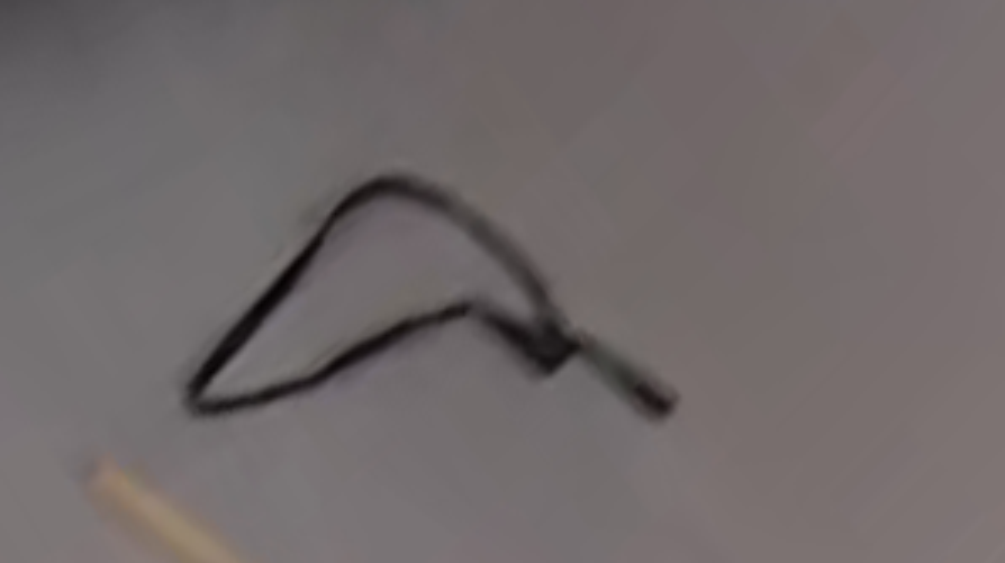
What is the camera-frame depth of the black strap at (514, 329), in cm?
124.0
